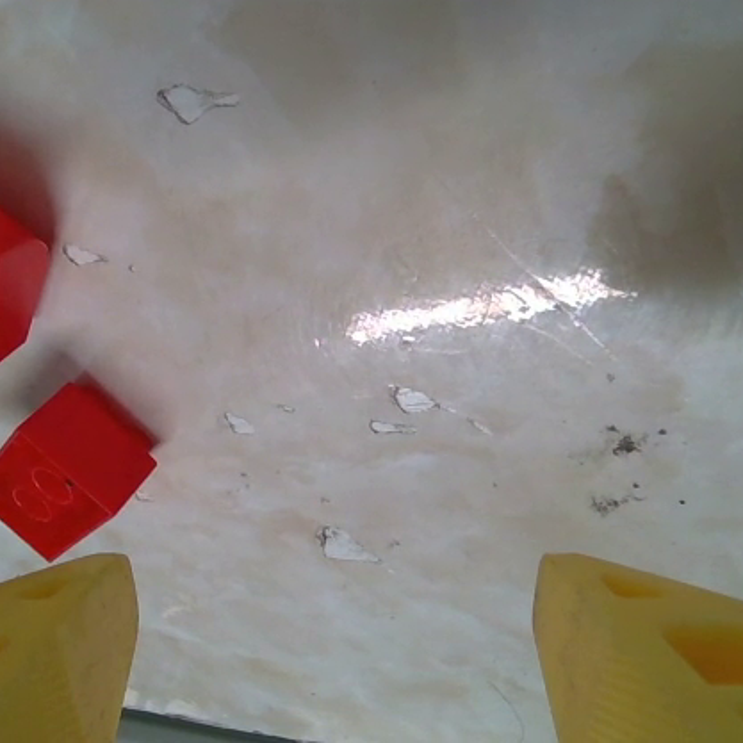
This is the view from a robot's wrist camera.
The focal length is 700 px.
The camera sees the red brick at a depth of 17 centimeters.
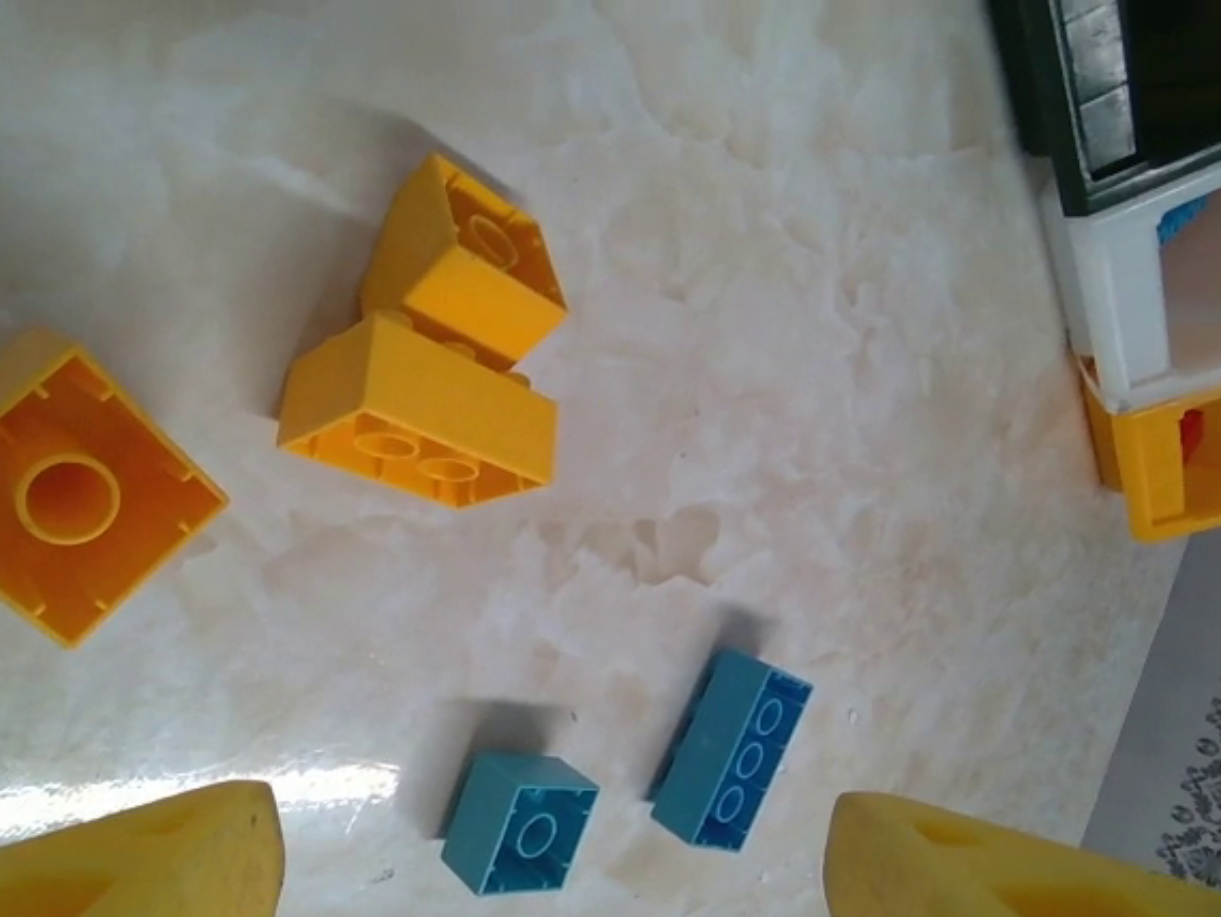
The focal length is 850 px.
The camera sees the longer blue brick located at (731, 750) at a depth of 27 centimeters.
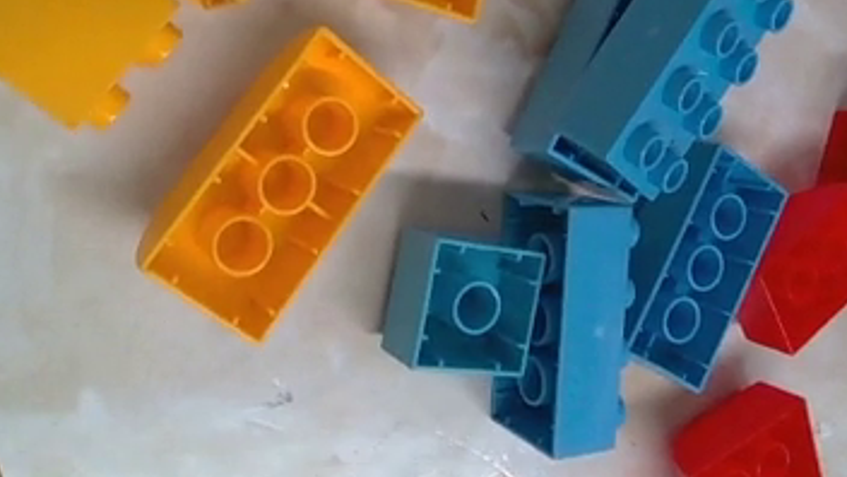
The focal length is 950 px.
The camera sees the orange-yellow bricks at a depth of 21 centimeters.
